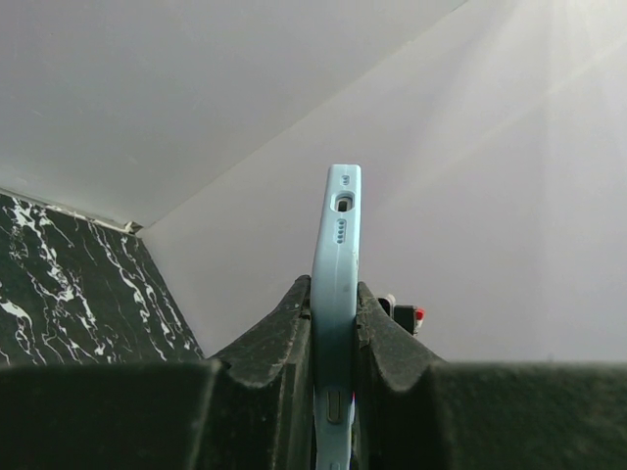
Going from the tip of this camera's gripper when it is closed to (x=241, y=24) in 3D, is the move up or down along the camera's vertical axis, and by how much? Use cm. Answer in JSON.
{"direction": "up", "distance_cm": 30.2}

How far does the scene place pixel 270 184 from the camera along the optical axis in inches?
31.69

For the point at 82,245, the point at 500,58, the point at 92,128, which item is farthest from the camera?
the point at 500,58

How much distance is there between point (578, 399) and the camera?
0.101 ft

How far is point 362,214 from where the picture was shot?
748 millimetres

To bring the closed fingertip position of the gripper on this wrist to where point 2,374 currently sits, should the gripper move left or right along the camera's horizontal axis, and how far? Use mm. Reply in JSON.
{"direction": "left", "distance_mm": 32}

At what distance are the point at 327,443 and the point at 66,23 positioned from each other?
0.508 metres

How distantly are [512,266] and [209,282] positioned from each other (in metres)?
0.526

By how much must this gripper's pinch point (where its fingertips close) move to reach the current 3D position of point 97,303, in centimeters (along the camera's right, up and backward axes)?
(-28.6, -6.9, -41.3)

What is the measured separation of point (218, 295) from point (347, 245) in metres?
0.687

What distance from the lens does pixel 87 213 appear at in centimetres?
70.9

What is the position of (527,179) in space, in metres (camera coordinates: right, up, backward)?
(0.359, 0.093, -0.688)

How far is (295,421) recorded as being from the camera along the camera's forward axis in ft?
0.224

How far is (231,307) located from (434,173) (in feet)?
1.405

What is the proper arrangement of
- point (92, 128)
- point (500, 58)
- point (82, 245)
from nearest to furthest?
point (92, 128) → point (82, 245) → point (500, 58)

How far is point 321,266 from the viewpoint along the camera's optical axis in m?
0.112

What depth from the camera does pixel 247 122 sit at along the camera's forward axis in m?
0.753

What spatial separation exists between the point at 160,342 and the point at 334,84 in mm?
542

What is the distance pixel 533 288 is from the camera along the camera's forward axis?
650 mm

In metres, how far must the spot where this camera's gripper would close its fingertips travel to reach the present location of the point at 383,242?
0.590

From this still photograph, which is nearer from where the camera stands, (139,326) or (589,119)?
(139,326)

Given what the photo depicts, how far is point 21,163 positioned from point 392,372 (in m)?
0.630

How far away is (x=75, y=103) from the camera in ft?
1.752

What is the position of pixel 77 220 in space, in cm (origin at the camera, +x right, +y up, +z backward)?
(-35.1, 2.1, -65.2)

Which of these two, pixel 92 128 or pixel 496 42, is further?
pixel 496 42

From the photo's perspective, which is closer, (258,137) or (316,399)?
(316,399)

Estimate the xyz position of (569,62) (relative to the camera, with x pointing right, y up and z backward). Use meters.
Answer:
(0.448, 0.303, -0.710)
